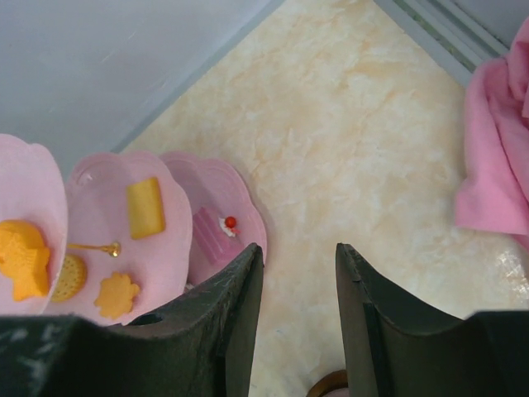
Q: How far left or right of the fingertips is the orange cookie seen at x=72, y=275? Roughly is fine.
A: 23 centimetres left
Q: I need the approach-axis distance from the fingertips to the orange cookie seen at x=72, y=275. Roughly is fine.
A: roughly 9 centimetres
